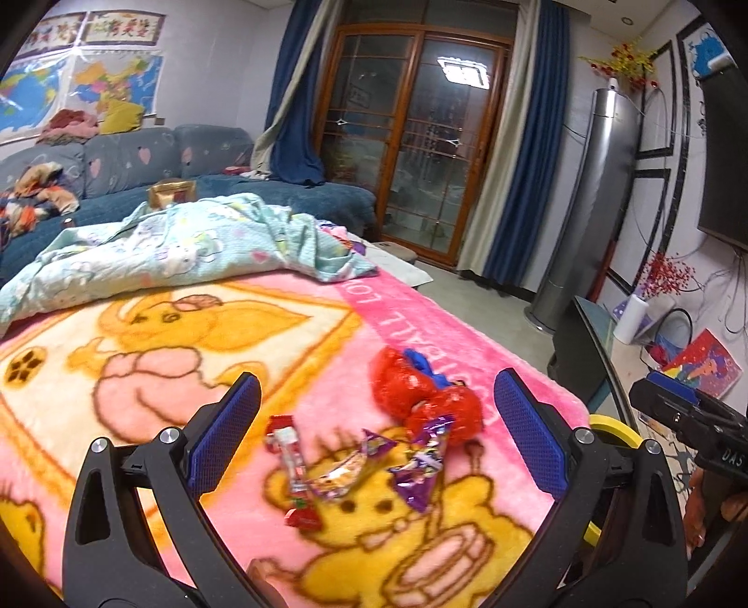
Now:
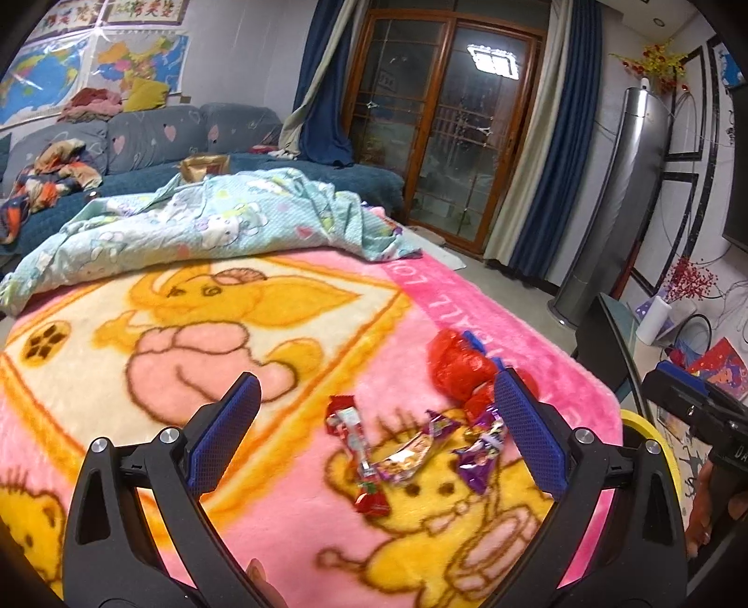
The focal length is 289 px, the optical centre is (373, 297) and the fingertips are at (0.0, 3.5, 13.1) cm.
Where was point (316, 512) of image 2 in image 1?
[254, 524]
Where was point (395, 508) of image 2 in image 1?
[329, 524]
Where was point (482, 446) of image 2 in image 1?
[417, 465]
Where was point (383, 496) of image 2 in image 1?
[314, 512]
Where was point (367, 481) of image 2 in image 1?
[297, 497]
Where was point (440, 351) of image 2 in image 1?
[379, 370]
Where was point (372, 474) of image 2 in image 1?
[302, 490]
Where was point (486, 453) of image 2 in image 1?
[423, 472]
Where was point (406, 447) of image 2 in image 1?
[342, 465]
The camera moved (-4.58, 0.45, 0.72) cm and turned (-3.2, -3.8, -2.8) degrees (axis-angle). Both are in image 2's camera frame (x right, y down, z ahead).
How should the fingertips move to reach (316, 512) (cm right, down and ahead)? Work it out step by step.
In image 1: (254, 524)
Lens distortion: too large to triangulate
Estimated depth ≈ 15.7 cm
Right of the camera ≈ -4.0 cm
Down from the camera ≈ 15.0 cm
From the fingertips = (right, down, depth) - fingertips = (-4.0, 15.0, 15.7) - (0.0, 3.5, 13.1) = (-4.0, 11.5, 2.6) cm
Between the fingers? no
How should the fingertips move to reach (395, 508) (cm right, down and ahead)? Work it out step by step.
In image 1: (329, 524)
Lens distortion: too large to triangulate
Estimated depth ≈ 17.0 cm
Right of the camera ≈ 1.6 cm
Down from the camera ≈ 15.5 cm
From the fingertips = (right, down, depth) - fingertips = (1.6, 15.5, 17.0) - (0.0, 3.5, 13.1) = (1.6, 12.0, 3.9) cm
Between the fingers? no
